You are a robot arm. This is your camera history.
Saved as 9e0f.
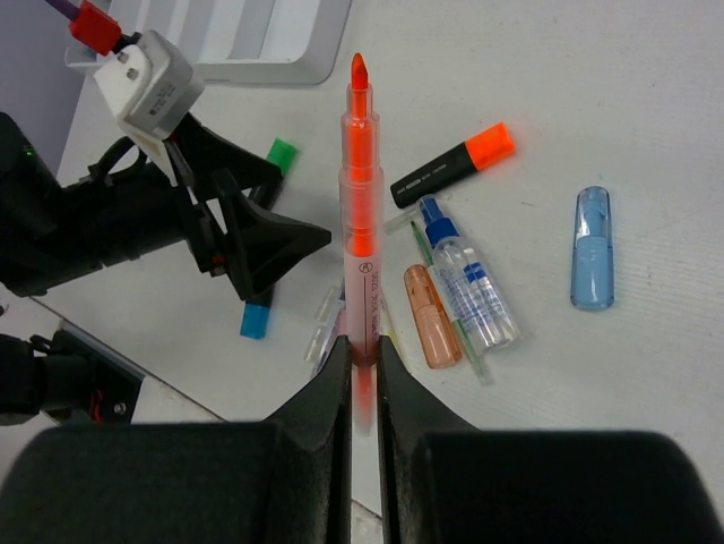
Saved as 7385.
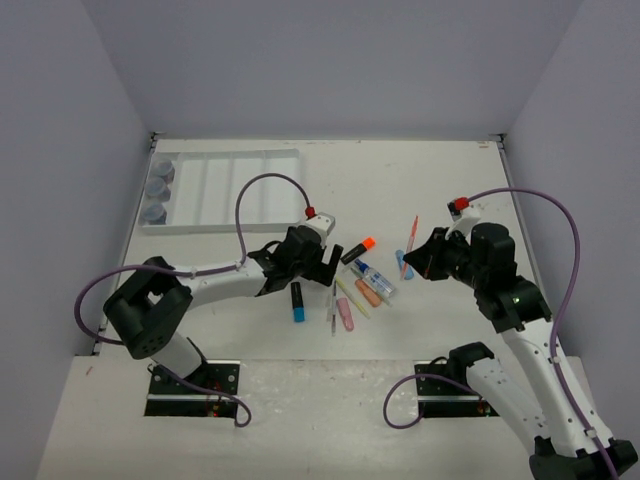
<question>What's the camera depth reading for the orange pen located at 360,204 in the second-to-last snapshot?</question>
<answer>10.1 cm</answer>
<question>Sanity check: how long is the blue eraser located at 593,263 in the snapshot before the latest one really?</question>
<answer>8.7 cm</answer>
